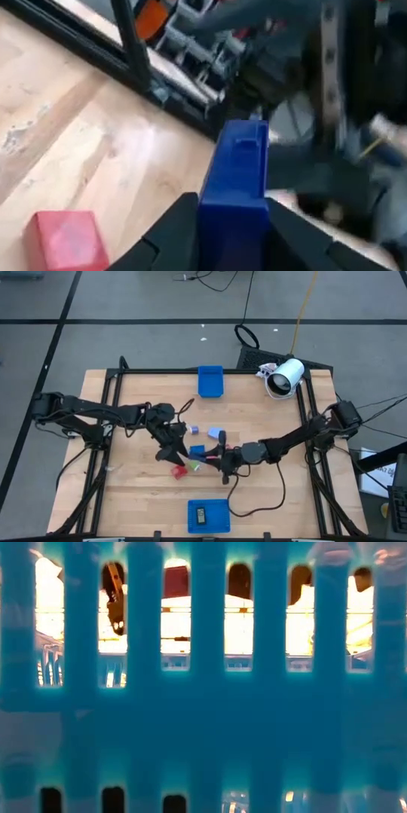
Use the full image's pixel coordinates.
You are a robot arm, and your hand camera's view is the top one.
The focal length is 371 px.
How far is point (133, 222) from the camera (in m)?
0.330
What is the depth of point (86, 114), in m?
0.408
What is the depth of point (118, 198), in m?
0.341
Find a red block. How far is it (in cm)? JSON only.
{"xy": [64, 245], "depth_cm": 24.0}
